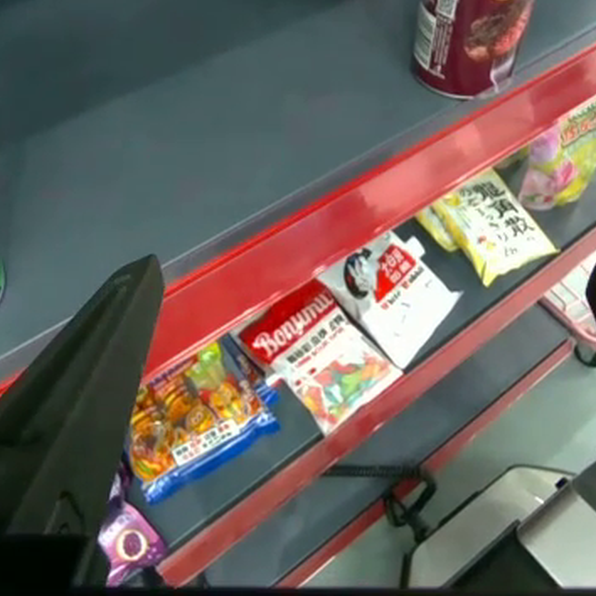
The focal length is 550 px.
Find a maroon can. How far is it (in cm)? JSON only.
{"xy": [470, 21], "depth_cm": 31.1}
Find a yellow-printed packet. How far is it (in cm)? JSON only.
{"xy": [494, 228], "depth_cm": 80.3}
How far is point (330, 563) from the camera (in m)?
1.017
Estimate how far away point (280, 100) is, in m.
0.349
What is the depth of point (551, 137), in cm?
74.7
